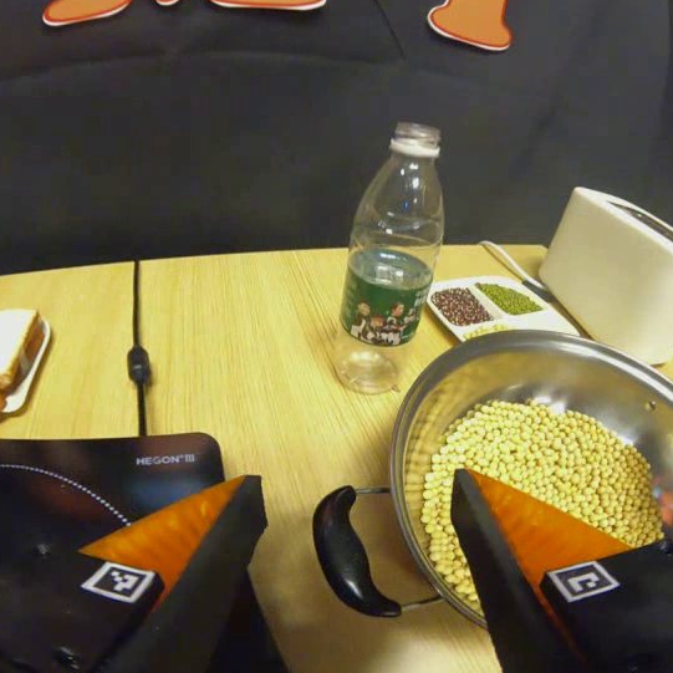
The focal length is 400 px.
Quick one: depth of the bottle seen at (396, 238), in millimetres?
roughly 199 mm
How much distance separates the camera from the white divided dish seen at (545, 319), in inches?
roughly 15.2 in
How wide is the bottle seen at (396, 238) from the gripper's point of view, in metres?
roughly 0.049 m
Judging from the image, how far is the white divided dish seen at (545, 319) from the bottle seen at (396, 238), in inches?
roughly 10.6 in
